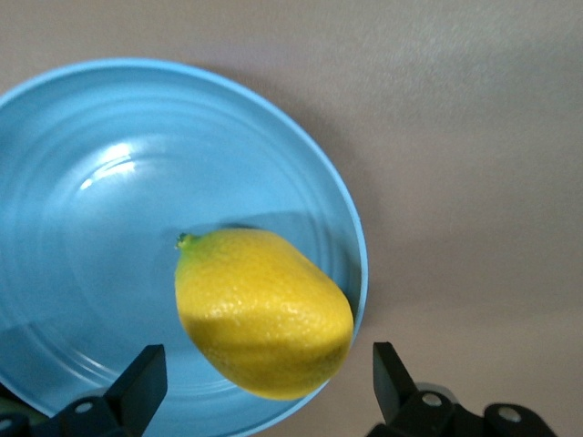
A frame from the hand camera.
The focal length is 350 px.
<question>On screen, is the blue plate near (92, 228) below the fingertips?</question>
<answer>no</answer>
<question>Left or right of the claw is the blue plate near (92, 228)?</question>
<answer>left</answer>
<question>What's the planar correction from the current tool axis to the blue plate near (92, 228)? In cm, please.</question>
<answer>left by 9 centimetres; up by 5 centimetres</answer>
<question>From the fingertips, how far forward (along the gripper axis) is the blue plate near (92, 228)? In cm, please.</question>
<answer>2 centimetres</answer>
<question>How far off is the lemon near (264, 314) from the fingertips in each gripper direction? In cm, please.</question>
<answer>left by 0 centimetres; up by 3 centimetres; back by 3 centimetres</answer>
